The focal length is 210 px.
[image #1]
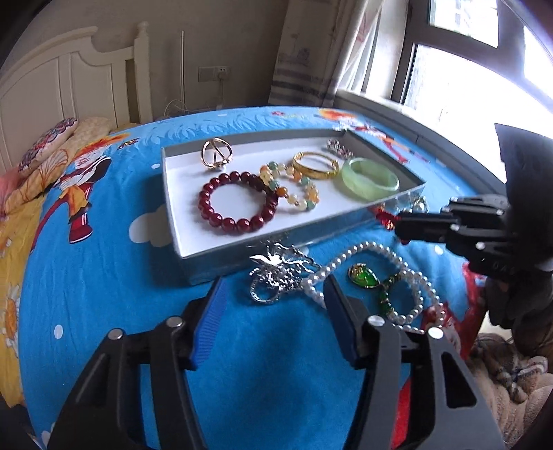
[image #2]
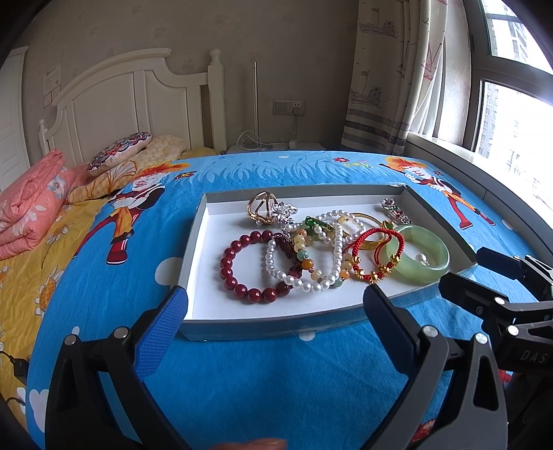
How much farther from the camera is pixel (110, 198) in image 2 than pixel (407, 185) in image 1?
431 mm.
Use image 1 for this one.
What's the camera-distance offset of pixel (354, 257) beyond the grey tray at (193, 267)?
47 mm.
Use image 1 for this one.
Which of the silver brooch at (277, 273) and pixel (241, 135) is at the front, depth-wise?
The silver brooch at (277, 273).
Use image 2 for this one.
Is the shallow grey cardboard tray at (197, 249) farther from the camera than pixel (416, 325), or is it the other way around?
The shallow grey cardboard tray at (197, 249).
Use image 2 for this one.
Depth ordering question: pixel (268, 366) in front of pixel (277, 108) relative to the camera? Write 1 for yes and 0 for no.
1
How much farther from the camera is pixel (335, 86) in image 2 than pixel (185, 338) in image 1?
896 mm.
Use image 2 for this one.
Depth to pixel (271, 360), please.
125 mm.
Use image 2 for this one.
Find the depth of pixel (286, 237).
205 mm.
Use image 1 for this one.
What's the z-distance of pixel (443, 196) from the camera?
278 mm.
